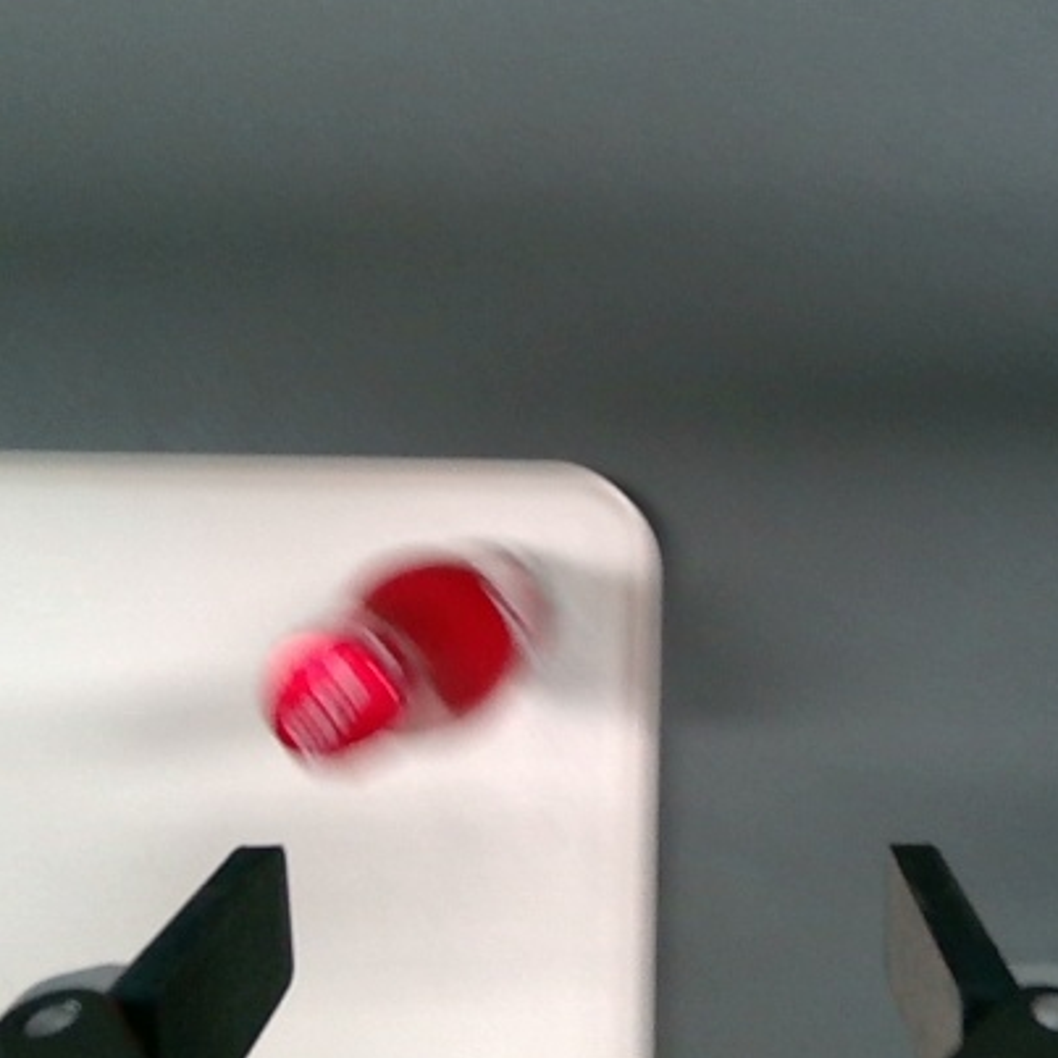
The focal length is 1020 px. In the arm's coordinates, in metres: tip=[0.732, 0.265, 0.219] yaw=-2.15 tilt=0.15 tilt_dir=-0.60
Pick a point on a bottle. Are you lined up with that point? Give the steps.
Bottle: at (437, 634)
Spot straight below the gripper: (615, 675)
Error right in the image: about -0.048 m
Error up in the image: about 0.025 m
Image right, in the arm's axes = (cos(yaw), sin(yaw)) = (cos(-2.15), sin(-2.15)) = (-0.547, -0.837)
Image up, in the arm's axes = (-sin(yaw), cos(yaw)) = (0.837, -0.547)
Move = error right * image right + error up * image up = -0.048 * (-0.547, -0.837) + 0.025 * (0.837, -0.547) = (0.047, 0.027) m
Goal = tip + move = (0.732, 0.265) + (0.047, 0.027) = (0.779, 0.292) m
Length of the move = sqrt(0.047^2 + 0.027^2) = 0.054 m
Lined up (within 0.02 m)? 0.054 >= 0.02, so no
